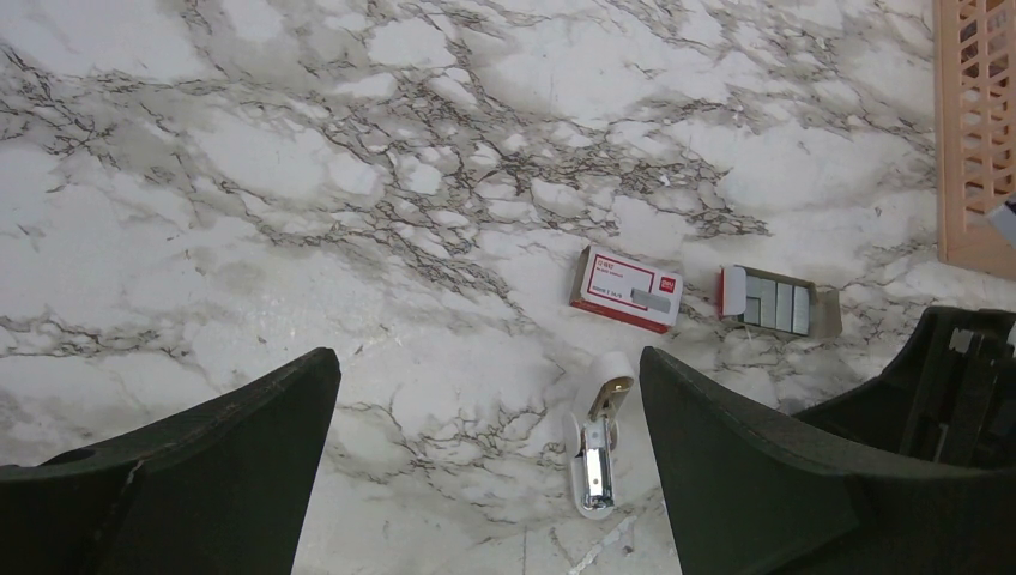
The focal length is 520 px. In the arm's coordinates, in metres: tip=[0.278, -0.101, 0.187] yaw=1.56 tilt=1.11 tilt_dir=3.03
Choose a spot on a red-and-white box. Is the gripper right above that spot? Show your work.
Red-and-white box: pixel (626, 290)
Spot straight below the gripper: (438, 388)
Error right in the picture ≈ 0.116 m
Error up in the picture ≈ 0.062 m
Picture right, in the arm's axes = (cos(yaw), sin(yaw)) = (cos(1.56), sin(1.56)) = (0.011, 1.000)
Picture up, in the arm's axes = (-sin(yaw), cos(yaw)) = (-1.000, 0.011)
Move = error right × picture right + error up × picture up = 0.116 × (0.011, 1.000) + 0.062 × (-1.000, 0.011) = (-0.061, 0.117) m
Target = tip + move = (0.278, -0.101) + (-0.061, 0.117) = (0.217, 0.016) m
Distance to move = √((-0.061)² + 0.117²) = 0.132 m
Lined up (within 0.02 m)? 0.132 ≥ 0.02, so no
